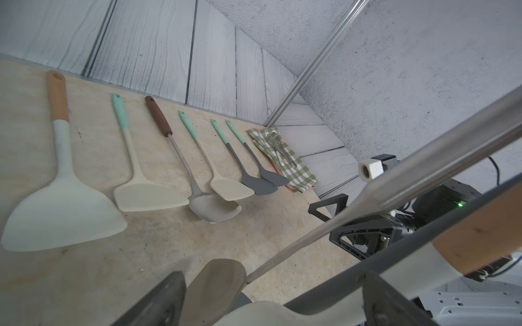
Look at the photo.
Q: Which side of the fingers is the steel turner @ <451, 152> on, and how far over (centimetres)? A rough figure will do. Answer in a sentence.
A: The lateral shift required before the jaws line up with the steel turner @ <451, 152> is 10 cm right.
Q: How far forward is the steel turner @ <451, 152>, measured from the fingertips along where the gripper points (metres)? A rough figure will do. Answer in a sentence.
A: The forward offset of the steel turner @ <451, 152> from the gripper's fingertips along the gripper's axis is 0.03 m.
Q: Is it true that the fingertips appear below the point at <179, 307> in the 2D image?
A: No.
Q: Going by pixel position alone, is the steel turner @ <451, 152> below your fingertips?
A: No.
